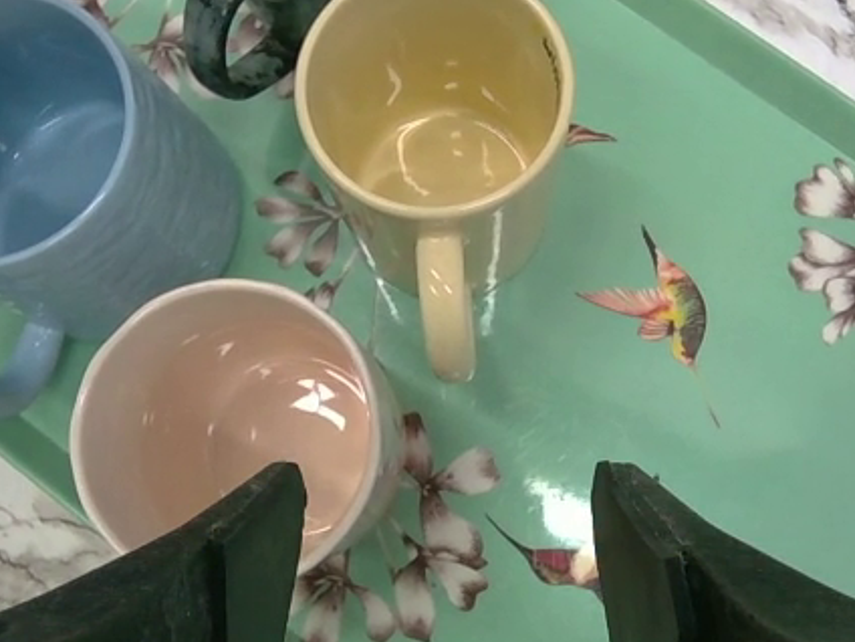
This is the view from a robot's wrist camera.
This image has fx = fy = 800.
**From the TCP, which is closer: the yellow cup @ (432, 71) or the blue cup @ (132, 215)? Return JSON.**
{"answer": "blue cup"}

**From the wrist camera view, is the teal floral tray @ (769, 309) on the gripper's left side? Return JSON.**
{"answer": false}

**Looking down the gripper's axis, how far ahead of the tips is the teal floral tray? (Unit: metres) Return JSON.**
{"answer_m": 0.140}

